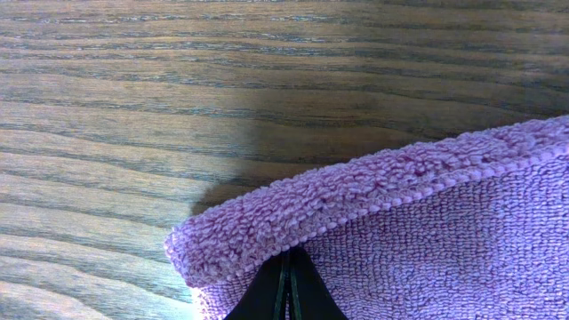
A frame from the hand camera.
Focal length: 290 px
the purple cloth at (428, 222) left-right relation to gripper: right
